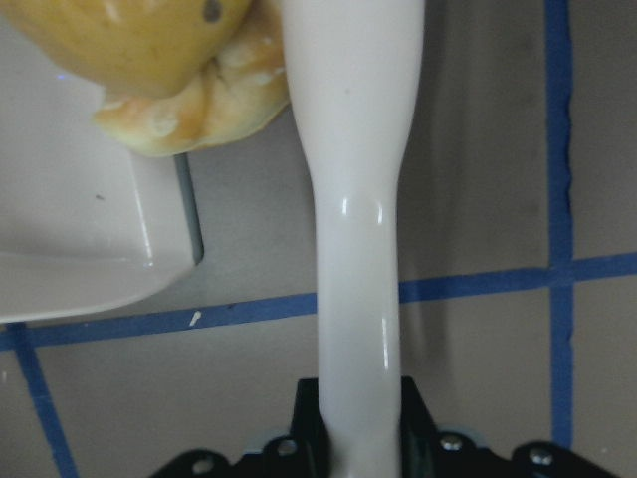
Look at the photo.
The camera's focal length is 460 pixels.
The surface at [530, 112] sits 17.5cm from the camera.
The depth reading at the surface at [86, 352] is 21.1cm.
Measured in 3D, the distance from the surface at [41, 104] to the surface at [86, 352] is 10.9cm.
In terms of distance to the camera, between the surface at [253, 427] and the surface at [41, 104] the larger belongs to the surface at [253, 427].
